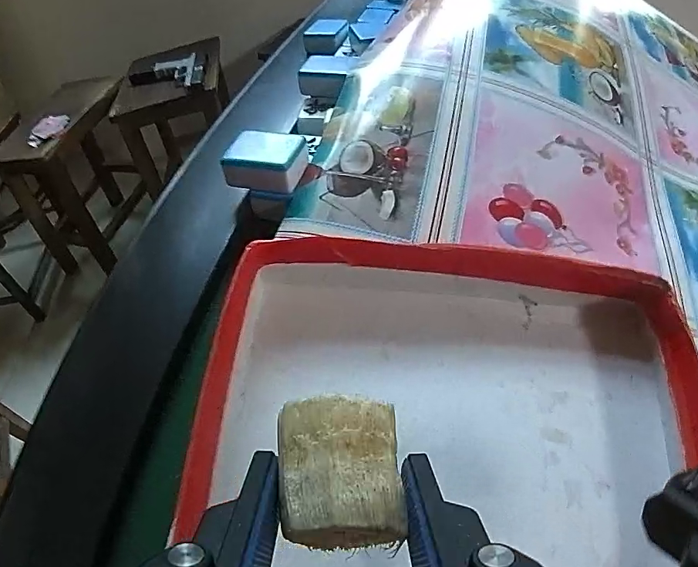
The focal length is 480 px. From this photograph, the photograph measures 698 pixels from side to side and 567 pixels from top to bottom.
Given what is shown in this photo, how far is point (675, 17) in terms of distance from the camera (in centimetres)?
89.5

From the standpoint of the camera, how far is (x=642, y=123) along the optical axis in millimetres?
304

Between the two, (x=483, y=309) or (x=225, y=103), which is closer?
(x=483, y=309)

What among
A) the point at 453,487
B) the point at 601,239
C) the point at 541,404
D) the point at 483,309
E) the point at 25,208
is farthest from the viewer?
the point at 25,208

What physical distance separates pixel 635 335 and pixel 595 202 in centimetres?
9.3

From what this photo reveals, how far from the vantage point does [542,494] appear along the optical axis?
16.3cm

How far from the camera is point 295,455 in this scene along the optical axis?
0.104 meters

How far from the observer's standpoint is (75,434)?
0.616 ft

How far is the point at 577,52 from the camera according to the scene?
0.312 m

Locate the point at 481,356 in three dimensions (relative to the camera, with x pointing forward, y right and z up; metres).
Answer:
(0.201, 0.058, -0.031)

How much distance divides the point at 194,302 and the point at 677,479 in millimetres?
219

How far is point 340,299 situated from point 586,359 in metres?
0.118

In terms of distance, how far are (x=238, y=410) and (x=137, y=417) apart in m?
0.051

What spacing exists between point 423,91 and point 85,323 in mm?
240

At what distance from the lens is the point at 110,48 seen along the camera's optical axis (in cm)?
125.5

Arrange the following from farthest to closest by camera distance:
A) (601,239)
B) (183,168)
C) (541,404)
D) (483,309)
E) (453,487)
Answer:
1. (183,168)
2. (601,239)
3. (483,309)
4. (541,404)
5. (453,487)

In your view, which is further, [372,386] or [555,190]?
[555,190]

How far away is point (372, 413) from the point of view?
0.110 meters

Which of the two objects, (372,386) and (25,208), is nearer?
(372,386)

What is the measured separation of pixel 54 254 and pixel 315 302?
51.77 inches

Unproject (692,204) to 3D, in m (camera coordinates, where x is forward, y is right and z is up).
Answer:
(0.271, 0.242, 0.065)

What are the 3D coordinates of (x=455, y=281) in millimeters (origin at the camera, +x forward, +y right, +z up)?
(213, 48, 1)

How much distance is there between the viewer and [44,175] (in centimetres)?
93.4
